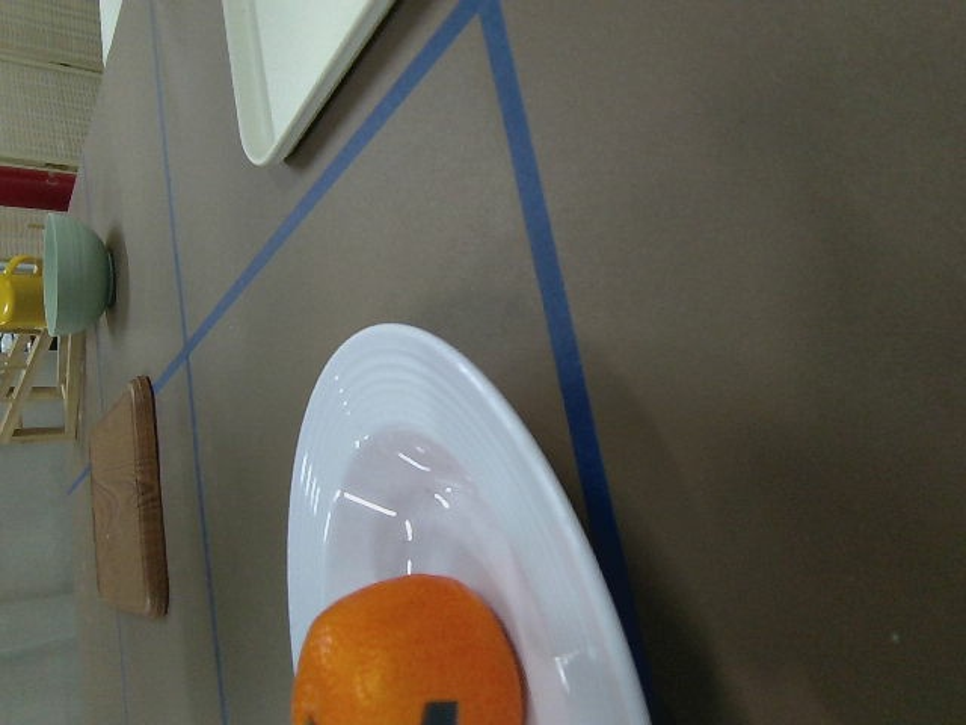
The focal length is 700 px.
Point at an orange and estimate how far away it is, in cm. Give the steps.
Position in the image: (408, 642)
Endpoints: (302, 649), (512, 649)
Apparent span = 512 - 302 = 210 px
Real span ≈ 5.6 cm
Distance from the camera = focal length × real span / apparent span = 700 × 5.6 / 210 = 18.7 cm
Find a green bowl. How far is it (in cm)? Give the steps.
Position in the image: (79, 265)
Endpoints: (79, 222), (79, 331)
Apparent span = 331 - 222 = 109 px
Real span ≈ 11.7 cm
Distance from the camera = focal length × real span / apparent span = 700 × 11.7 / 109 = 75.1 cm
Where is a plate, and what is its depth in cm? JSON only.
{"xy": [420, 476], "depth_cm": 22.3}
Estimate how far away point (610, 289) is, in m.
0.187
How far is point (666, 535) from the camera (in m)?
0.174
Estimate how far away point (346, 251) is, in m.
0.312
